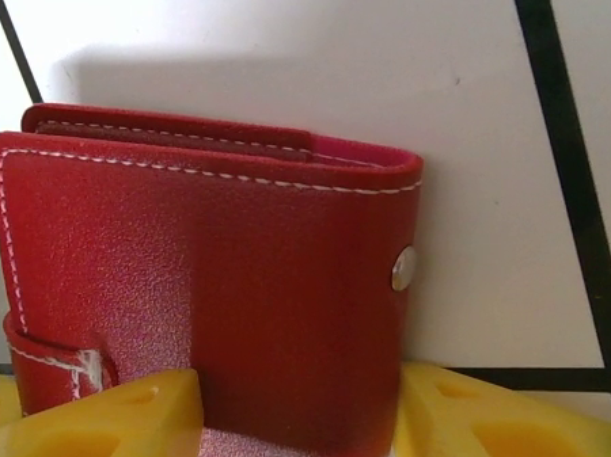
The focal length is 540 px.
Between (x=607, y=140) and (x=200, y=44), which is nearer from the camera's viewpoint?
(x=607, y=140)

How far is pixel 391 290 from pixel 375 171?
0.02 meters

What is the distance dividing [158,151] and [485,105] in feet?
0.15

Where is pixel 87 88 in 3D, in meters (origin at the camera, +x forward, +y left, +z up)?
(0.106, 0.044, 0.028)

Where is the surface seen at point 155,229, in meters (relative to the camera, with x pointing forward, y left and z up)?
(0.084, 0.024, 0.000)

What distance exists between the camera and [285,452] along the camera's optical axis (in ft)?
0.30

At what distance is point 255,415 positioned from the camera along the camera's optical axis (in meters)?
0.09

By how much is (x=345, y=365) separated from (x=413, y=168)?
31 millimetres

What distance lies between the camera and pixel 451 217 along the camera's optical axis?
0.260 ft

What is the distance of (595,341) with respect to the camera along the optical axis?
0.08 meters

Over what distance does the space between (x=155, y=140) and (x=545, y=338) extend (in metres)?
0.07

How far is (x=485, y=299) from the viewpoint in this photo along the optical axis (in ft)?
0.27

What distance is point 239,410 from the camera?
3.57 inches

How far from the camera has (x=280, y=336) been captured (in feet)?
0.27

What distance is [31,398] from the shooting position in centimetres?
10.9

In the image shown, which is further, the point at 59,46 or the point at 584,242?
the point at 59,46

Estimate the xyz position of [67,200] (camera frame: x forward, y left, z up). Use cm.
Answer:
(8.9, 4.0, 0.5)

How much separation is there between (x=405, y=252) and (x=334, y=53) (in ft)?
0.10

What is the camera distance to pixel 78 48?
0.10 m

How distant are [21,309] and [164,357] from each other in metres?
0.03
